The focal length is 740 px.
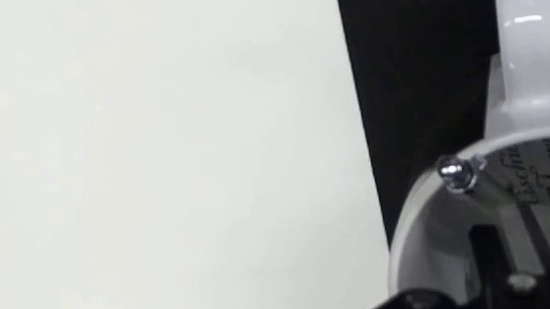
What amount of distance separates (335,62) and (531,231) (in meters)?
0.15

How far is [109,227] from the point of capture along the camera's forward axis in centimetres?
33.9

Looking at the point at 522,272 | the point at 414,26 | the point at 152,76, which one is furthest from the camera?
the point at 152,76

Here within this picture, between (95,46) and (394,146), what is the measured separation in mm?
123

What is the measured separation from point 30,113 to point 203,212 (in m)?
0.08

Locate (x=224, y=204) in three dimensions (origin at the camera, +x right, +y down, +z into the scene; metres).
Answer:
(-0.020, 0.021, 0.319)

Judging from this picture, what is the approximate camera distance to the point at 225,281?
1.095ft

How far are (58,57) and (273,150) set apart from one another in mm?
92

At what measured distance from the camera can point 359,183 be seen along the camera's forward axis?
298mm

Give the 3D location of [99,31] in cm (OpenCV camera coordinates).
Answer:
(-6.6, -4.7, 30.4)

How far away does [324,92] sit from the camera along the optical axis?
0.29 metres

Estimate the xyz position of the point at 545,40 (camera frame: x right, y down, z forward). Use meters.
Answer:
(0.064, -0.027, 0.168)

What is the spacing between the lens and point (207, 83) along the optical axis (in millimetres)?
300

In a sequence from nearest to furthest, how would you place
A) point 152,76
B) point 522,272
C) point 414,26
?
point 522,272, point 414,26, point 152,76

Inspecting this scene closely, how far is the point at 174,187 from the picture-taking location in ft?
1.06

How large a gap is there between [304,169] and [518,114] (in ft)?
0.46

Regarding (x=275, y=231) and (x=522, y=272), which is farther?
(x=275, y=231)

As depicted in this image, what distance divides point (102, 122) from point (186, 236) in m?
0.06

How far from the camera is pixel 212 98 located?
11.88 inches

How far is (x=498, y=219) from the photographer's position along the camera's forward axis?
154mm

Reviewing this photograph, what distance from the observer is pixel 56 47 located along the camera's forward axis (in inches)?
12.27

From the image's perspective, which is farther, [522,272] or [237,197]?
[237,197]
